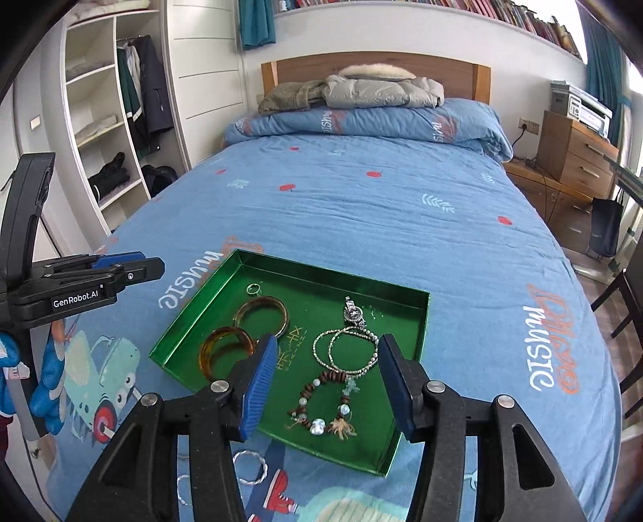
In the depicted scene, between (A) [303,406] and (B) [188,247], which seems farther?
(B) [188,247]

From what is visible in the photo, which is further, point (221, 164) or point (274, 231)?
point (221, 164)

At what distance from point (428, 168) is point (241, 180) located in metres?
0.613

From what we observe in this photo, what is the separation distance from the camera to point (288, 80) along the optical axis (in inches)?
53.22

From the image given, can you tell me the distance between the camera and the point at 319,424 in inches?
8.26

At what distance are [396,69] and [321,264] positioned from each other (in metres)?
1.319

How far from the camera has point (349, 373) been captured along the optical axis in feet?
0.840

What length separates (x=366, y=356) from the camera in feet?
0.895

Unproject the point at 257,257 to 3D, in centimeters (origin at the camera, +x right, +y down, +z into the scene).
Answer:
(-10.8, -2.5, 37.3)

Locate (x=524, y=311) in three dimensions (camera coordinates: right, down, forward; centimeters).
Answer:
(30.6, 5.8, 29.2)

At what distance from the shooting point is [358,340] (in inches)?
11.37

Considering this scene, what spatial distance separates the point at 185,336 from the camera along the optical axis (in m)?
0.300

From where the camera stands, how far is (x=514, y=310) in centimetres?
29.6

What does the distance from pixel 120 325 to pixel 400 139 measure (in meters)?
1.229

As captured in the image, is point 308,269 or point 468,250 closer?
point 308,269

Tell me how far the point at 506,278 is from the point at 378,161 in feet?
1.959

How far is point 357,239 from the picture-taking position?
44.1 cm

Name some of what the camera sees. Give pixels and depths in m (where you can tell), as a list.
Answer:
- small silver ring [253,288]
- silver watch [354,312]: 0.299 m
- green tray [420,321]
- beaded bracelet [322,402]
- twisted silver hoop [250,468]
